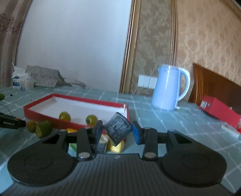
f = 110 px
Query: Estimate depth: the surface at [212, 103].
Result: I'd estimate 47 cm.
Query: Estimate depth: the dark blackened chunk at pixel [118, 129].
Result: I'd estimate 12 cm.
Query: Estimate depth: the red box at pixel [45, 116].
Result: I'd estimate 24 cm.
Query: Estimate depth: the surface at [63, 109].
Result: I'd estimate 37 cm.
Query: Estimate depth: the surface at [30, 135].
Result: I'd estimate 19 cm.
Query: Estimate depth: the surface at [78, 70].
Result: I'd estimate 90 cm.
